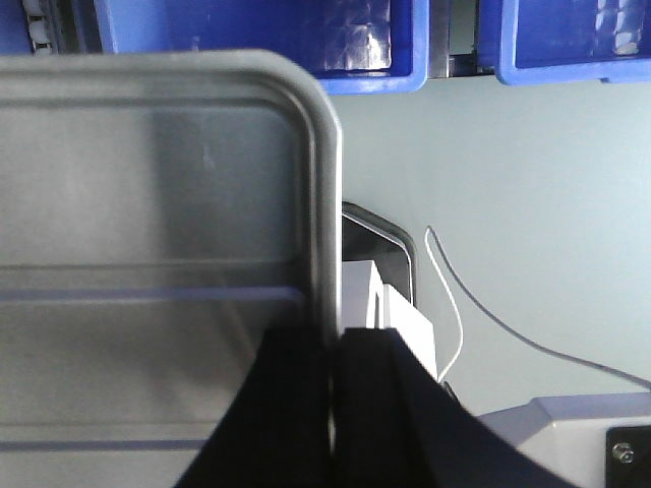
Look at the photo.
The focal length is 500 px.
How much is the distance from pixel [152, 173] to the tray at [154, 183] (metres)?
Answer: approximately 0.002 metres
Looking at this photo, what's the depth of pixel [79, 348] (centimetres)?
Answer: approximately 11.6 centimetres
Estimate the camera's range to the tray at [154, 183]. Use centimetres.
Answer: approximately 10.3 centimetres
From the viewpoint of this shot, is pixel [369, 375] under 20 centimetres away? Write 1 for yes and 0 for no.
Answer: 1
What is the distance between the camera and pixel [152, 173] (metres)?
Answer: approximately 0.103 metres
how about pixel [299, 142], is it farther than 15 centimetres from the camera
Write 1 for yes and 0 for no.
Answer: 0
